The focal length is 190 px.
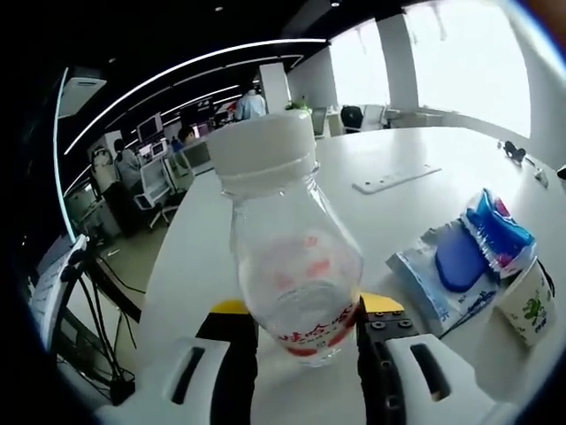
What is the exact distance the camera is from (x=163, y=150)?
230.0cm

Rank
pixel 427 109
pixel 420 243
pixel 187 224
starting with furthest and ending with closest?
pixel 427 109 > pixel 187 224 > pixel 420 243

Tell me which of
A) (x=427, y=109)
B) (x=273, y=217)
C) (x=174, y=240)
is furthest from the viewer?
(x=427, y=109)

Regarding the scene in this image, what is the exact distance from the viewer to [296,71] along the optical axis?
4528mm

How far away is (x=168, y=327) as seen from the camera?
0.546ft

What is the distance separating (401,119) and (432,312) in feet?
9.336

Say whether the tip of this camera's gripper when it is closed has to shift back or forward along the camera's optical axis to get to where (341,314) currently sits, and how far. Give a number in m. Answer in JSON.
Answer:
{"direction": "back", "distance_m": 0.051}

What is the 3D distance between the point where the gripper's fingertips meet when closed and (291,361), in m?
0.080

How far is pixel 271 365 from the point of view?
0.432ft

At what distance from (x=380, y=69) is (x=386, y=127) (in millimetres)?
1166

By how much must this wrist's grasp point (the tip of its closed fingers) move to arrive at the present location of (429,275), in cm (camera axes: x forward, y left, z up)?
(4.2, -14.7, -1.4)

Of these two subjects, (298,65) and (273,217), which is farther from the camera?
(298,65)

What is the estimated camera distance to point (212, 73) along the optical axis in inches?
132.68

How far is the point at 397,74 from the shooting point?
196.3 cm

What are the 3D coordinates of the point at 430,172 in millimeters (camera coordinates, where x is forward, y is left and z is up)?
(399, -343, 121)

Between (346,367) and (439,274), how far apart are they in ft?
0.467

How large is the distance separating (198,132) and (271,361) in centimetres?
330.3

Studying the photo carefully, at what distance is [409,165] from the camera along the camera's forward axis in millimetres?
450

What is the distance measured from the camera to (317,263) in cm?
6.1

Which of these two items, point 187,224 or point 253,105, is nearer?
point 187,224

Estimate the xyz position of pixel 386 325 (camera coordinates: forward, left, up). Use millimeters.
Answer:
(66, -38, -47)

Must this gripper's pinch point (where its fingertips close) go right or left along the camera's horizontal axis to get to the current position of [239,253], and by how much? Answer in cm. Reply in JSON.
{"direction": "left", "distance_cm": 1.9}

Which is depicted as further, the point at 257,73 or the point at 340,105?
the point at 257,73

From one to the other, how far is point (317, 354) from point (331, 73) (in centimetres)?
482.7

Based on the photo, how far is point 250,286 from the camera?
0.063 m

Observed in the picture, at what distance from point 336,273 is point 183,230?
0.408 m

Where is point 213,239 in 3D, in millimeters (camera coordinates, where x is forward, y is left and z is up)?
(314, 159, -39)
